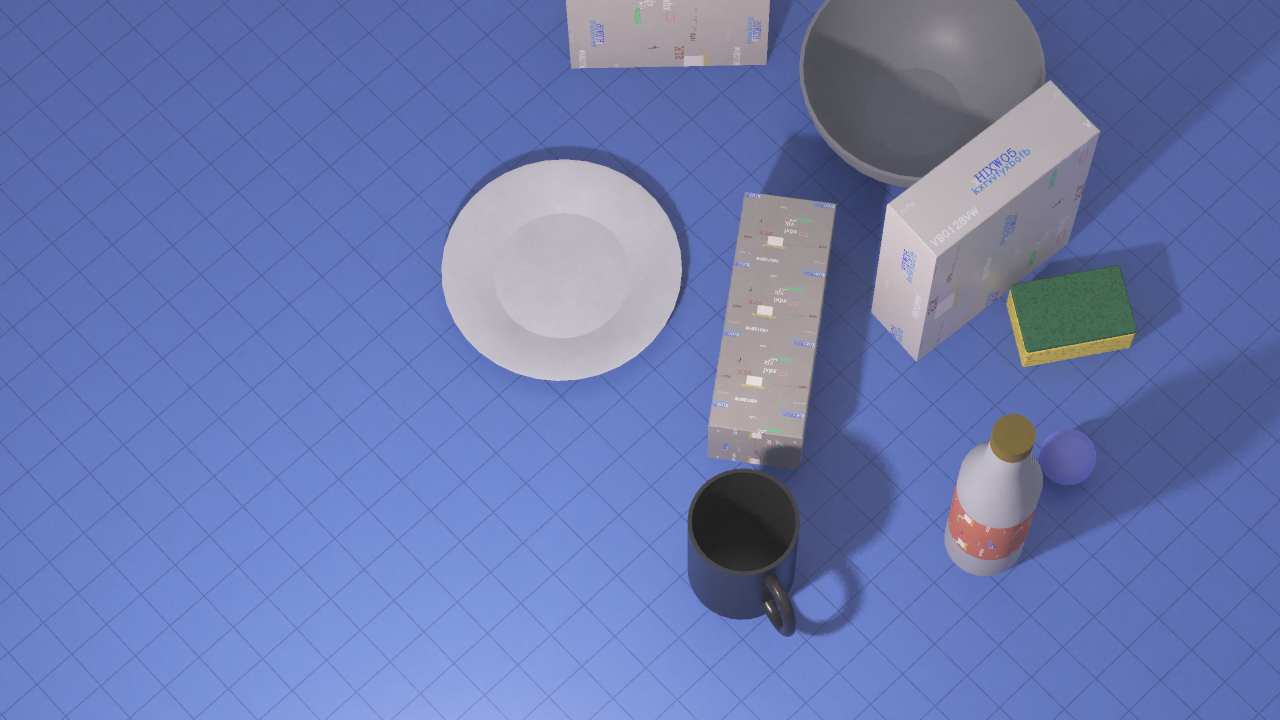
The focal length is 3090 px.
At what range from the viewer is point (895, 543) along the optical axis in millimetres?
2339

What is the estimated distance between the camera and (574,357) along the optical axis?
2.39 metres

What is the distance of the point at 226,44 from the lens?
2502mm

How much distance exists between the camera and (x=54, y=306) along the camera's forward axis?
2420 mm

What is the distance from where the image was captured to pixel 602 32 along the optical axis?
2432 millimetres

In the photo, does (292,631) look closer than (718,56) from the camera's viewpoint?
Yes

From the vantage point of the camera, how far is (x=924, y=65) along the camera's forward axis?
248.1 centimetres

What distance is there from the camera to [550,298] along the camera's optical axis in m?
2.41

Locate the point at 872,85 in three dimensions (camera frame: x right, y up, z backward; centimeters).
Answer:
(18.7, 22.0, -247.5)

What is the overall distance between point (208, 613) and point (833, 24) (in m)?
0.67

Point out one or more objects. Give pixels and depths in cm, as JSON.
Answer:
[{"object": "mug", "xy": [744, 540], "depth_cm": 233.8}, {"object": "box", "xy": [771, 331], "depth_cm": 232.7}]

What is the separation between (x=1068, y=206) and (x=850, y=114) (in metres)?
0.21

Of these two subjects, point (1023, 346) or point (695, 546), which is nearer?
point (695, 546)

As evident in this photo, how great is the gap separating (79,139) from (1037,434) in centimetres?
79.7

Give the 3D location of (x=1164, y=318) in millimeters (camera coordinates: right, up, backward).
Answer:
(409, 32, -2403)

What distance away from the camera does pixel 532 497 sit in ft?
7.73

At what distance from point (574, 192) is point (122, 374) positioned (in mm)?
381
